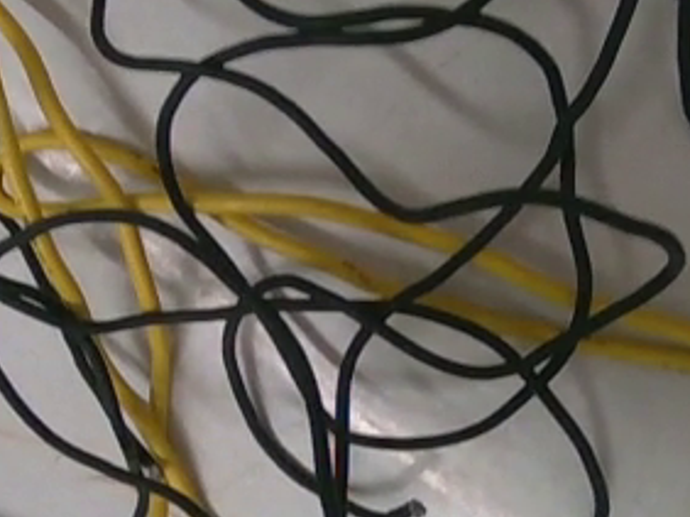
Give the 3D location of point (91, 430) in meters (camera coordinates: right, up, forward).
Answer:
(-0.040, -0.027, 0.147)

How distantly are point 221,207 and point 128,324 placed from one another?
0.022m

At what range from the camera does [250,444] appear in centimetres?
14.2

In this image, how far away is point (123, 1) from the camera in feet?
0.427

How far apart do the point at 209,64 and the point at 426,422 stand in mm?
57

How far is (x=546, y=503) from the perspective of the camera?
0.135 m

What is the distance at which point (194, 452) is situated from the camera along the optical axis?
14.4 cm

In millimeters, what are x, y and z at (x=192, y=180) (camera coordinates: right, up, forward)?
(-21, 11, 134)

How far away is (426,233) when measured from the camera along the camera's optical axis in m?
0.126

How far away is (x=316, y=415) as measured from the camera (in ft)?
0.443

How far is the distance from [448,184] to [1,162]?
0.063 m

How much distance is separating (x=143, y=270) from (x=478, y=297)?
1.82 inches

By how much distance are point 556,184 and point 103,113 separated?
62 millimetres

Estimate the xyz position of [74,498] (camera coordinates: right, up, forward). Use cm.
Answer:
(-4.4, -3.9, 15.0)

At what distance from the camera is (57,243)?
0.140 metres

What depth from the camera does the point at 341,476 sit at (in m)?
0.138

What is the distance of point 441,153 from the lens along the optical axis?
0.126 m
